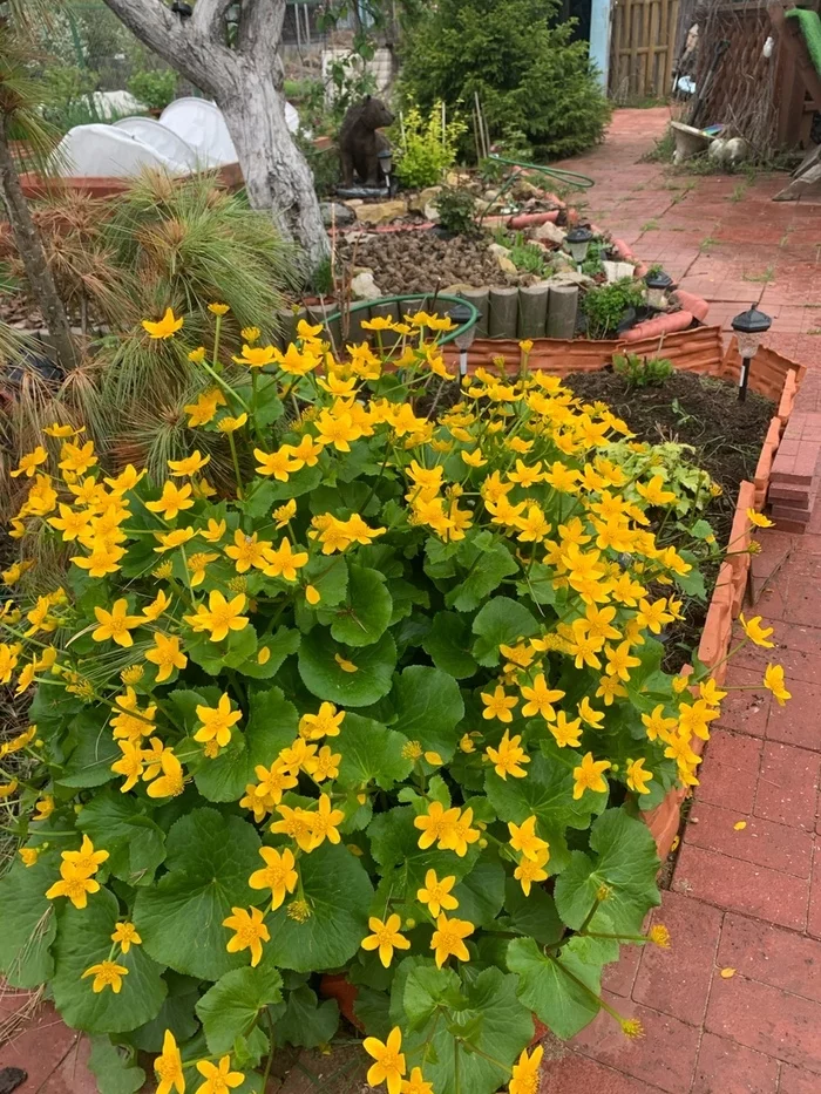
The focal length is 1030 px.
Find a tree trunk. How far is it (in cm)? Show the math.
Pixel: (272, 157)
Endpoints: (237, 59), (314, 267)
Size in pixels = sqrt((314 - 237)^2 + (267 - 59)^2) = 222 px
True size ≈ 89.3 cm
Depth = focal length * true size / size in pixels = 1030 * 89.3 / 222 = 414.3 cm
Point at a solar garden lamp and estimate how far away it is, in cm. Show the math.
Pixel: (748, 340)
Endpoints: (740, 401), (753, 304)
Size in pixels = sqrt((753 - 740)^2 + (401 - 304)^2) = 98 px
True size ≈ 30.9 cm
Depth = focal length * true size / size in pixels = 1030 * 30.9 / 98 = 324.8 cm
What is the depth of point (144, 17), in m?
3.730
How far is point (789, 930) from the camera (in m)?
2.253
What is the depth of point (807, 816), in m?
2.425
